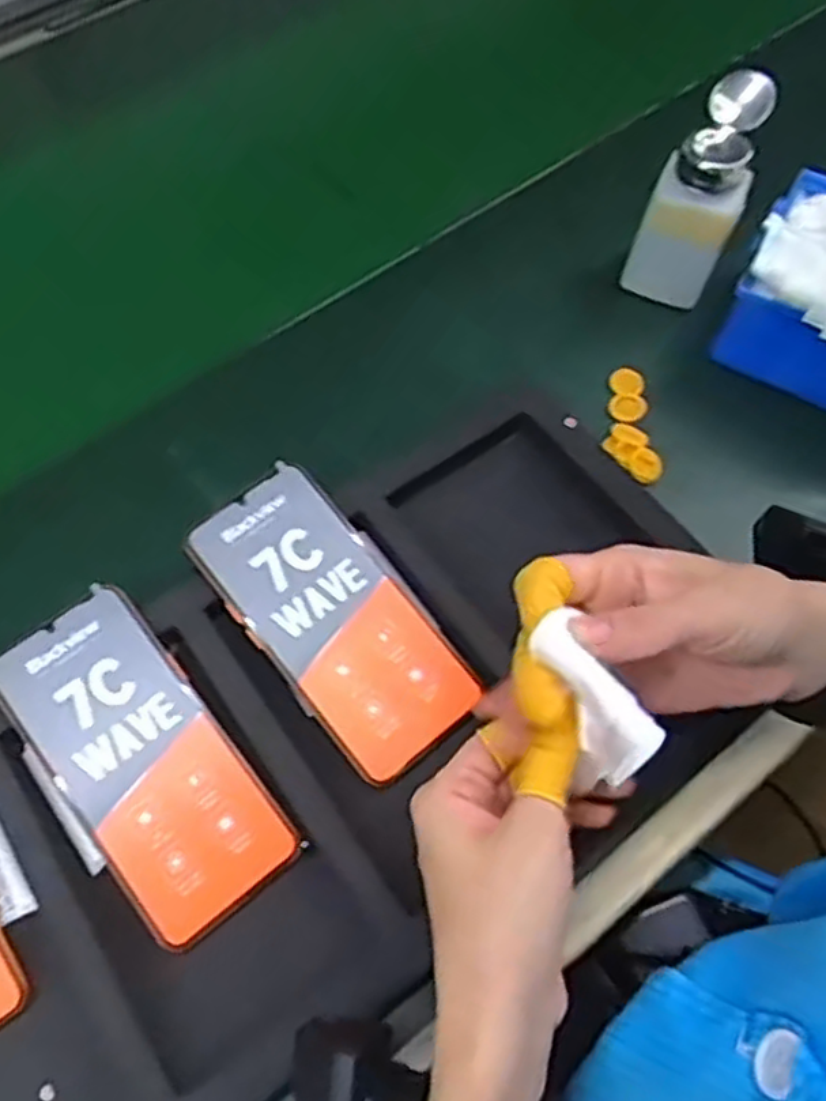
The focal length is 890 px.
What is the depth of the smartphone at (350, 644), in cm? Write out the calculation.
Edge pixels: (239, 499), (434, 746)
Actual span across the line of sight ≈ 16.2 cm
Apparent span = √((434 - 239)² + (746 - 499)²) = 315 px
Depth = focal length × actual span / apparent span = 890 × 16.2 / 315 = 45.8 cm
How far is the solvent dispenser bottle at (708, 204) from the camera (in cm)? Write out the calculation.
Edge pixels: (763, 71), (647, 300)
Actual span across the line of sight ≈ 16.0 cm
Apparent span = √((763 - 647)² + (300 - 71)²) = 257 px
Depth = focal length × actual span / apparent span = 890 × 16.0 / 257 = 55.4 cm
